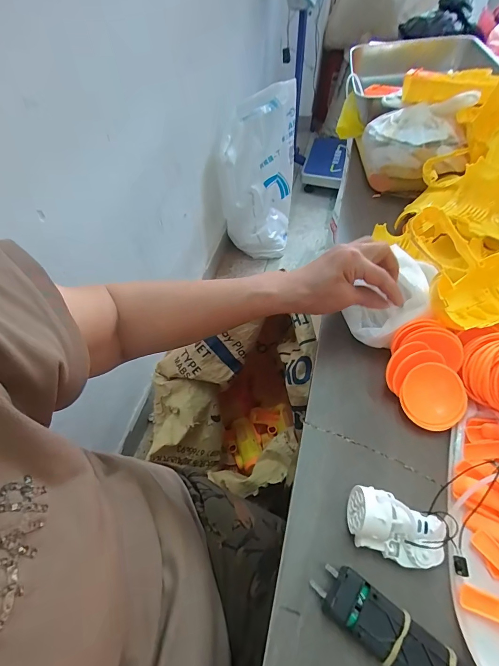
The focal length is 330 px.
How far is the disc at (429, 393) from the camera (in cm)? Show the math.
Edge pixels: (433, 362), (434, 432)
Physical span ≈ 6.5 cm
Span in the image = √((434 − 433)² + (432 − 362)²) = 70 px
Depth = focal length × physical span / span in the image = 330 × 6.5 / 70 = 30.6 cm
